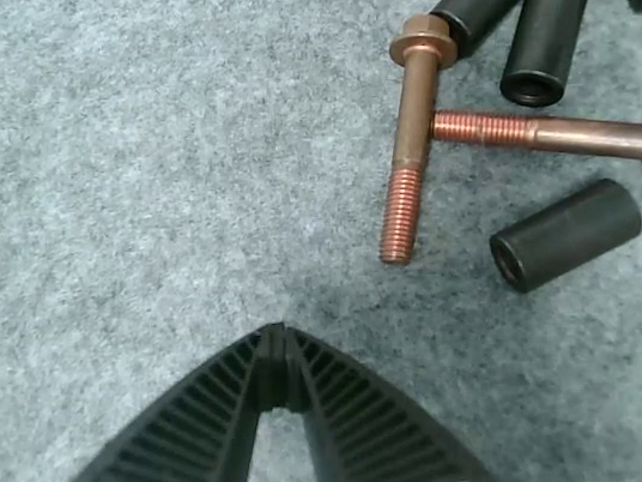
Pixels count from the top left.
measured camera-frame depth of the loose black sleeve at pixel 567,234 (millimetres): 139
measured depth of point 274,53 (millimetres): 187
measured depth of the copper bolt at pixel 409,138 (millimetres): 160
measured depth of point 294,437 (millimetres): 150
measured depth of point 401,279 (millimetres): 159
